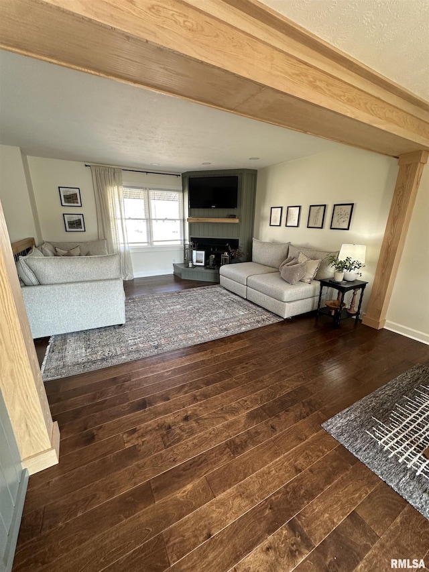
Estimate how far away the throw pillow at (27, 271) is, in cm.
243.6
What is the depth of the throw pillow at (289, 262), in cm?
385.4
